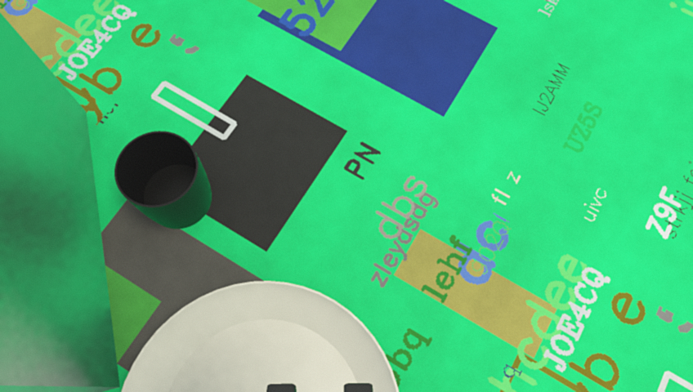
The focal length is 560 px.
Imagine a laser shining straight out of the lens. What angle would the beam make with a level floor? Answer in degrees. 71
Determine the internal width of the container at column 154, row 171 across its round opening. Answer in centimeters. 4.2
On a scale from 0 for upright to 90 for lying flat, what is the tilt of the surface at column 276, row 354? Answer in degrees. 90
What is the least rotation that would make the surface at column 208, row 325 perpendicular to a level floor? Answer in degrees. 50
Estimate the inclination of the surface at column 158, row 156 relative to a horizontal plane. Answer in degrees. 87
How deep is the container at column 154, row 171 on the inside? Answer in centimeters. 4.2
